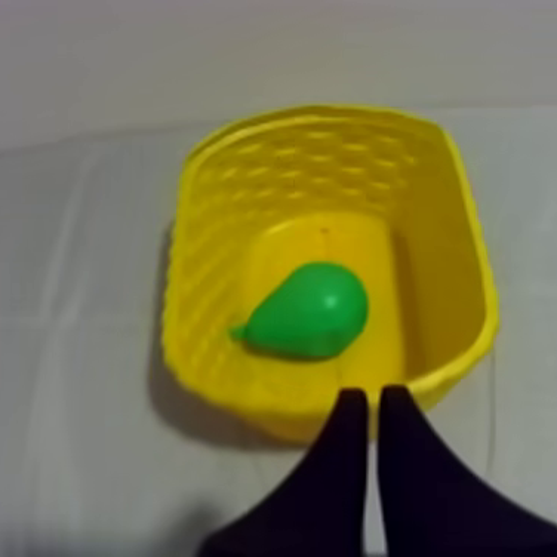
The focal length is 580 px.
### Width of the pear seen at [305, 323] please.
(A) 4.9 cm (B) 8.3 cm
B

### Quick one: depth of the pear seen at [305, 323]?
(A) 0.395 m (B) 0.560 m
A

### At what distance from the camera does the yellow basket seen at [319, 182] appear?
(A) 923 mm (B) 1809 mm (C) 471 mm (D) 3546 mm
C

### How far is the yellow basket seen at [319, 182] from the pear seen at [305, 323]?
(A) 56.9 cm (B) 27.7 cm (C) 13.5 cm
C

